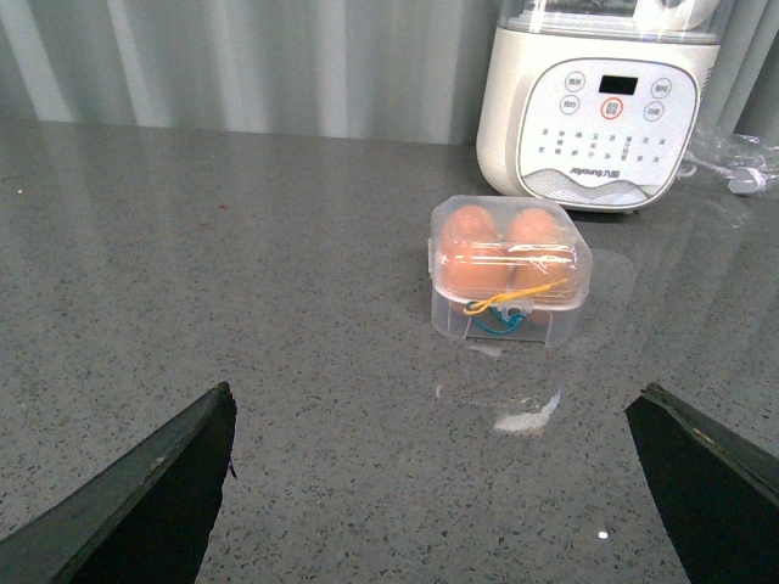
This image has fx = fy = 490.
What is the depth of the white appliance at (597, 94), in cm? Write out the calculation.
Actual size: about 19.3 cm
Opposite edges: (488, 75), (696, 112)
Size in the image = sqrt((696 - 488)^2 + (112 - 75)^2) = 211 px
Depth = focal length * actual size / size in the image = 490 * 19.3 / 211 = 44.8 cm
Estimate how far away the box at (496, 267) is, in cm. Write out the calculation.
Actual size: about 10.0 cm
Opposite edges: (428, 263), (590, 274)
Size in the image = sqrt((590 - 428)^2 + (274 - 263)^2) = 162 px
Depth = focal length * actual size / size in the image = 490 * 10.0 / 162 = 30.2 cm
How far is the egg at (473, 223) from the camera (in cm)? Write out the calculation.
Actual size: about 3.5 cm
Opposite edges: (444, 223), (494, 223)
Size in the image = 494 - 444 = 50 px
Depth = focal length * actual size / size in the image = 490 * 3.5 / 50 = 34.3 cm
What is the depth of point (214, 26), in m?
0.667
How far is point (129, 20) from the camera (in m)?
0.666
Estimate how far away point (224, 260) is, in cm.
39.4
